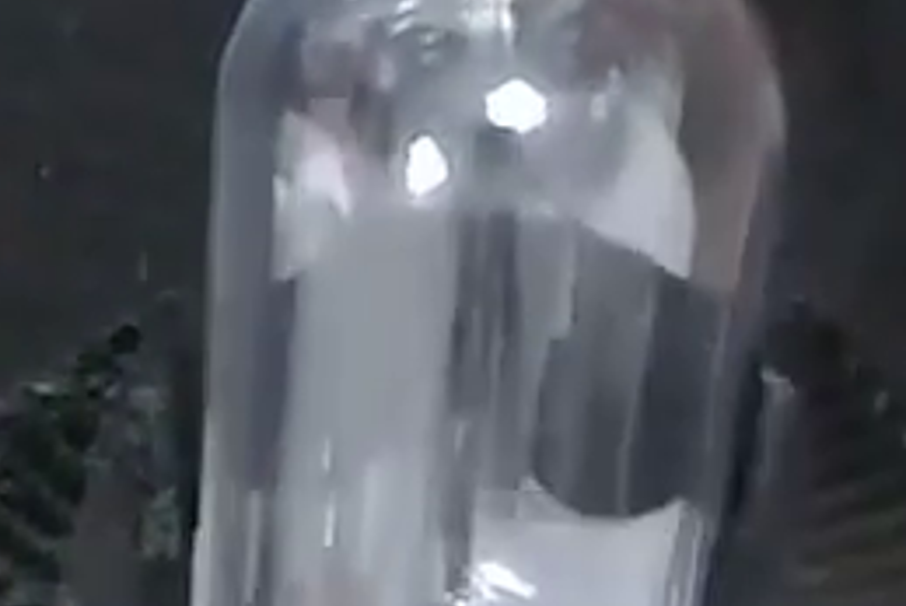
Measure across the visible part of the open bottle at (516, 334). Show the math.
Actual span ~ 4.0 cm
Edge pixels: (208, 319), (757, 346)
Span in the image = sqrt((757 - 208)**2 + (346 - 319)**2) = 550 px
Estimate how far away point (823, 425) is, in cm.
11.3
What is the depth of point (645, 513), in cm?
11.4
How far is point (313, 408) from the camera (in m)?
0.11
